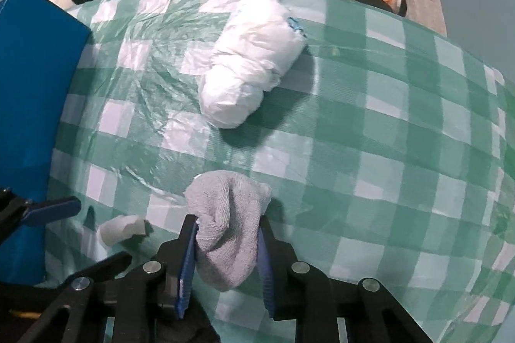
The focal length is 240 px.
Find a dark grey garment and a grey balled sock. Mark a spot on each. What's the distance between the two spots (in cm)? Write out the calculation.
Dark grey garment: at (189, 338), depth ≈ 12.6 cm
Grey balled sock: at (228, 203), depth ≈ 11.9 cm
Difference in the image plane ≈ 10.0 cm
Depth difference = 12.6 - 11.9 = 0.7 cm
Distance = sqrt(difference in the image plane^2 + depth difference^2) = sqrt(10.0^2 + 0.7^2) = 10.0 cm
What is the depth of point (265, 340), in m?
0.146
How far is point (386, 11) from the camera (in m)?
0.135
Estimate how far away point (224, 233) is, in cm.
11.5
